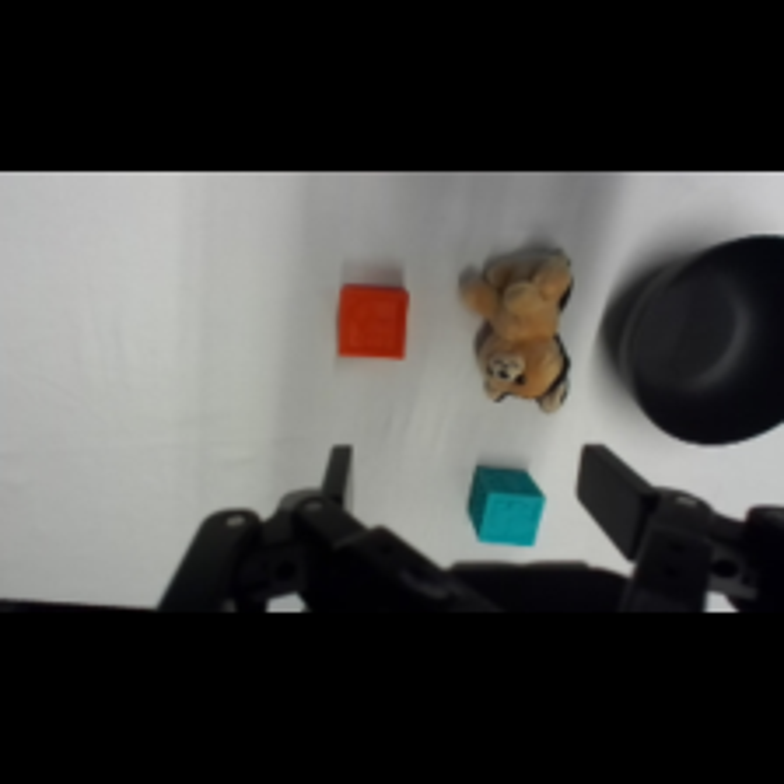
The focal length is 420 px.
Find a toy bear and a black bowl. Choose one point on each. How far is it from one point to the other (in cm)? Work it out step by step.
Toy bear: pixel (523, 355), depth ~ 34.9 cm
Black bowl: pixel (705, 341), depth ~ 40.5 cm
Difference in the image plane ~ 19.2 cm
Depth difference = 40.5 - 34.9 = 5.6 cm
Total distance = sqrt(difference in the image plane**2 + depth difference**2) = sqrt(19.2**2 + 5.6**2) = 20.0 cm
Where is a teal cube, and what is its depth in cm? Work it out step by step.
Location: (505, 509)
Opposite edges: (502, 545), (510, 472)
Apparent size = sqrt((510 - 502)**2 + (545 - 472)**2) = 73 px
Actual size ~ 7.1 cm
Distance = focal length * actual size / apparent size = 420 * 7.1 / 73 = 40.8 cm
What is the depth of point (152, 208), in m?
0.357
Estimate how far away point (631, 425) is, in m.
0.436
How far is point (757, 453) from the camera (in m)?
0.452
